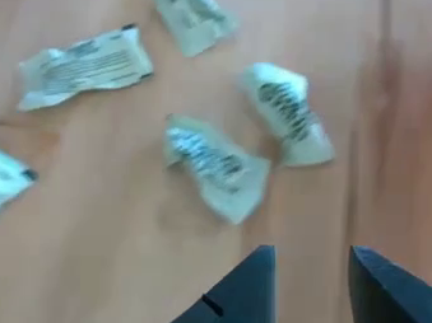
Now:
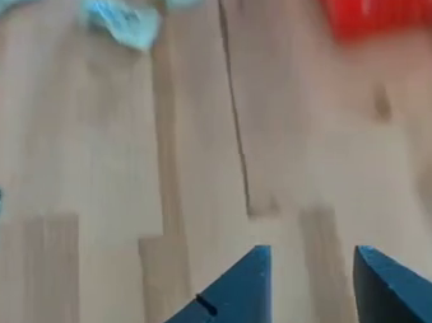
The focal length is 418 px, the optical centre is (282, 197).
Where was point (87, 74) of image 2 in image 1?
[153, 229]
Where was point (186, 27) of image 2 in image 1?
[300, 197]
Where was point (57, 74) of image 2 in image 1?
[114, 216]
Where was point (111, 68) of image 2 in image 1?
[187, 229]
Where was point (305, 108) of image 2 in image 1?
out of view
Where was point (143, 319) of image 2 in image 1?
out of view
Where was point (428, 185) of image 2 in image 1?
out of view
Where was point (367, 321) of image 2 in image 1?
on the gripper
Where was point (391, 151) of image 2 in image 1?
out of view
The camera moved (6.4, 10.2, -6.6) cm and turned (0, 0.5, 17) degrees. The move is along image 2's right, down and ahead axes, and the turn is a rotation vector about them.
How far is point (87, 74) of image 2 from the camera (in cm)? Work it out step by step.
In image 1: (153, 229)
Lens distortion: small
With the camera's turn undone = (153, 229) rotated by (0, -0.5, -17) degrees = (164, 266)
Disparity in y = 266 - 74 = 192 px
Pixels from centre = 266 - 197 = 69 px
Depth = (focal length * move down - pixels from centre * move ahead) / disparity = (418 * 10.2 - 69 * (-6.6)) / 192 = (4263.6 - (-455.4)) / 192 = 4719 / 192 = 24.6 cm
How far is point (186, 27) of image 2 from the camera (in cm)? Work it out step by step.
In image 1: (300, 197)
Lens distortion: small
With the camera's turn undone = (300, 197) rotated by (0, -0.5, -17) degrees = (296, 192)
Disparity in y = 192 - 27 = 165 px
Pixels from centre = 192 - 197 = -5 px
Depth = (focal length * move down - pixels from centre * move ahead) / disparity = (418 * 10.2 - (-5) * (-6.6)) / 165 = (4263.6 - 33) / 165 = 4230.6 / 165 = 25.6 cm
